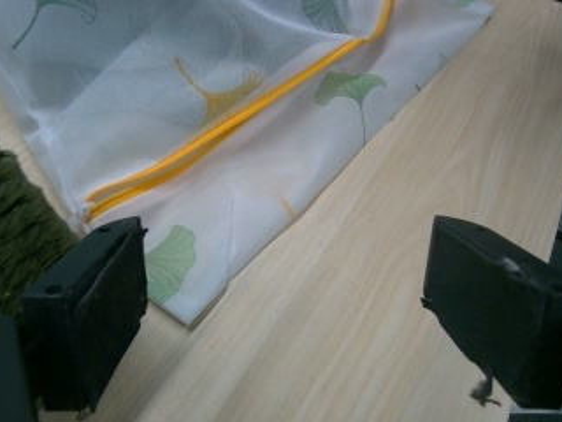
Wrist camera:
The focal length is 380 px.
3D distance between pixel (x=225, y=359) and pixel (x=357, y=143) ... 16.4 centimeters.
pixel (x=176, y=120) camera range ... 23.6 centimeters.
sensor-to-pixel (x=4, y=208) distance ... 9.0 centimeters.
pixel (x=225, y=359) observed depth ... 17.7 centimeters.
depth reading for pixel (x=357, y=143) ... 26.4 centimeters.
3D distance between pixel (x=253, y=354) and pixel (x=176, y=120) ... 14.6 centimeters.
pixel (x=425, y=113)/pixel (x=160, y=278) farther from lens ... Pixel (x=425, y=113).
